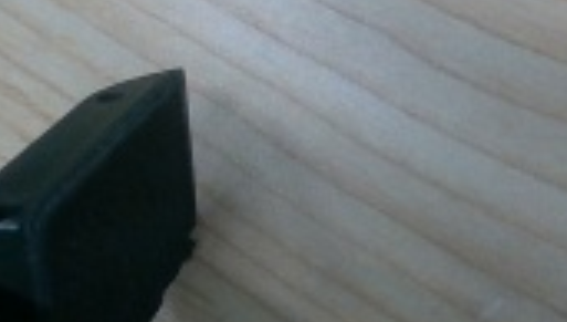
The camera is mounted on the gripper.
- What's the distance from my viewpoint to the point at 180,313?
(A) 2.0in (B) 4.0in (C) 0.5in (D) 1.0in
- (B) 4.0in
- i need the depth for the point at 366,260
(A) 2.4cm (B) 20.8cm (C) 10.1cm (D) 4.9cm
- (C) 10.1cm
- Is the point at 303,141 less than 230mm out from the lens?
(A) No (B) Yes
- (B) Yes
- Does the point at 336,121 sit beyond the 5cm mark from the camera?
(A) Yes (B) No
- (A) Yes
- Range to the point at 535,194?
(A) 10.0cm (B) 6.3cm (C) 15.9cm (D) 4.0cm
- (A) 10.0cm
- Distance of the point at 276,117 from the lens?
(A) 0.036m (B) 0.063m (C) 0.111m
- (C) 0.111m
